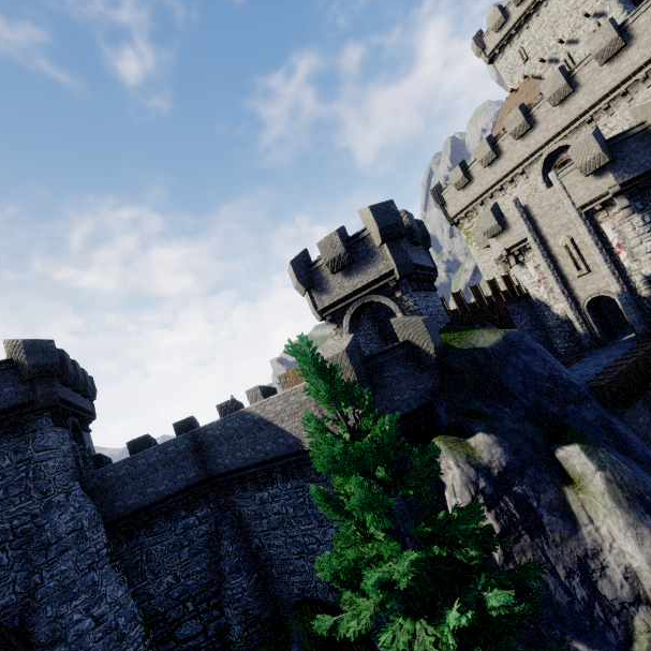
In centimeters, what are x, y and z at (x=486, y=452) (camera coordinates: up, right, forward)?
(-420, 535, 1139)

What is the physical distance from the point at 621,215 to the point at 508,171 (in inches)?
400

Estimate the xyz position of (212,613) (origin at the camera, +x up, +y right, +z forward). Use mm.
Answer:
(-14376, -5593, 17260)

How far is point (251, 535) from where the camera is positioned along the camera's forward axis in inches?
691

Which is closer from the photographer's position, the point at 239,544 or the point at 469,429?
the point at 469,429

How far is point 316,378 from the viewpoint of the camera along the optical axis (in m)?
8.86

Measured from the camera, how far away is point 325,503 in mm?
8175

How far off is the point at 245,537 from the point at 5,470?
11.0 m

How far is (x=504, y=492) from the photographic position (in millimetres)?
10674

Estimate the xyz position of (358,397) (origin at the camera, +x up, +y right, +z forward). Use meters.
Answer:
(-1.92, 0.90, 9.18)

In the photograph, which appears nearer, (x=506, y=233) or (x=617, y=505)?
(x=617, y=505)

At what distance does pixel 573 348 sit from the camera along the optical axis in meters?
23.5

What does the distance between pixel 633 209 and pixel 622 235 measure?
1.42 meters

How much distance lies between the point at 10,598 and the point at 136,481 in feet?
18.3

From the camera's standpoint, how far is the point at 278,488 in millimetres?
16311

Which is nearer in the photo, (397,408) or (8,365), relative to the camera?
(397,408)

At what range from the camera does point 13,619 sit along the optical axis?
13.5 metres

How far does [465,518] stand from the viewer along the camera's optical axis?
24.0ft

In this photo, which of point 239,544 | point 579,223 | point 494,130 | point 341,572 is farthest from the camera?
point 494,130

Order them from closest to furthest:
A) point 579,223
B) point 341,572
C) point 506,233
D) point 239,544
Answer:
point 341,572, point 239,544, point 579,223, point 506,233

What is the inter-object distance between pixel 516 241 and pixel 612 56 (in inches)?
454

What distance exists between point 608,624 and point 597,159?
69.0 feet

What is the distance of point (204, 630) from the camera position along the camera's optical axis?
17.1 m
